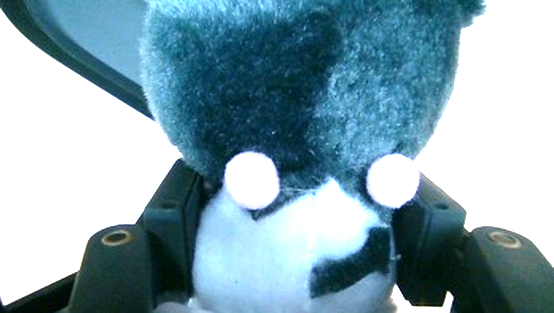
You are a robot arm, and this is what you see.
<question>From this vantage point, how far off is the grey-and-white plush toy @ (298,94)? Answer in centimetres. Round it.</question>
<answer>Roughly 6cm</answer>
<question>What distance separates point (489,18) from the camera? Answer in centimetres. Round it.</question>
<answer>Roughly 23cm</answer>
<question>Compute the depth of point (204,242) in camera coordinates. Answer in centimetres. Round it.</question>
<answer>Roughly 7cm</answer>
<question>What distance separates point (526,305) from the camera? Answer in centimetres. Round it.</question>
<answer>Roughly 5cm</answer>
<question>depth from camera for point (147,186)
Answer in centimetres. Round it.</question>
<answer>Roughly 25cm</answer>
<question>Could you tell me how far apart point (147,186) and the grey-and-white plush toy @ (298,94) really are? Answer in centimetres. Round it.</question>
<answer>Roughly 22cm</answer>
